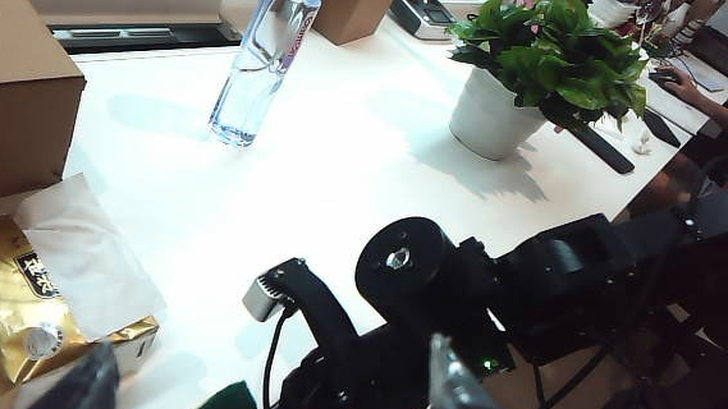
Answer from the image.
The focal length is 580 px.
In order to align with the tissue pack at 18,336, should the arm translate left or right? Reply in plain English.
Relative to the gripper, the tissue pack at 18,336 is on the left.
